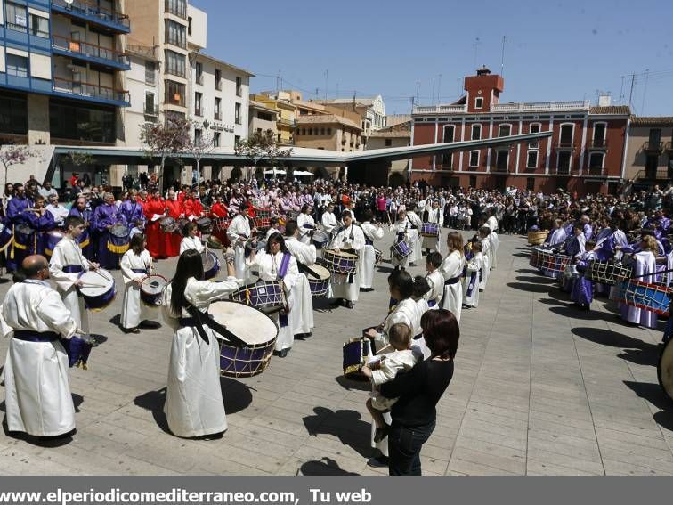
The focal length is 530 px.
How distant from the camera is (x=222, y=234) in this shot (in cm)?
1454

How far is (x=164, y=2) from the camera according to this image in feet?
139

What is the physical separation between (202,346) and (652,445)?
4.51m

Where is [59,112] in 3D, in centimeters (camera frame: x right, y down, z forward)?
(-1842, -929, 3532)

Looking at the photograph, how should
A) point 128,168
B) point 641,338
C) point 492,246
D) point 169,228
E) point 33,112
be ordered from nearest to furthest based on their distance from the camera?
point 641,338
point 169,228
point 492,246
point 33,112
point 128,168

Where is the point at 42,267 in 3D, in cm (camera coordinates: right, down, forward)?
(-255, 13, 460)

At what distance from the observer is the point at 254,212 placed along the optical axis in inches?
548

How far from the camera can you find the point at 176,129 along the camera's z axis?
104ft

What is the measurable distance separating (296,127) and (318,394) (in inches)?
2574

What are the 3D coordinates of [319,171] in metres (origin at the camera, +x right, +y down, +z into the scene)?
(-1.84, -8.60, 56.09)

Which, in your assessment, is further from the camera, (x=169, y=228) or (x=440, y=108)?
(x=440, y=108)

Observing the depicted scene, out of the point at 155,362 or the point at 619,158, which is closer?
the point at 155,362

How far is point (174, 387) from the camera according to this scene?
15.8 ft

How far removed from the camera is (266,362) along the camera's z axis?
5.04m

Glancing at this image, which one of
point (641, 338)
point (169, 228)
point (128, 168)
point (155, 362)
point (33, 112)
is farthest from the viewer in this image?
point (128, 168)

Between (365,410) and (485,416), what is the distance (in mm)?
1309

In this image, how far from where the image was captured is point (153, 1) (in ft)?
138

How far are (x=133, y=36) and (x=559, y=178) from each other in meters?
42.0

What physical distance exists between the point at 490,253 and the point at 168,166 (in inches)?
1196

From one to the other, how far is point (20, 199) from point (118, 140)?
102 ft

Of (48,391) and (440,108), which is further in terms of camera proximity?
(440,108)

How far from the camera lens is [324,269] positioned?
867 cm

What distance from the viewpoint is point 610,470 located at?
4717 millimetres
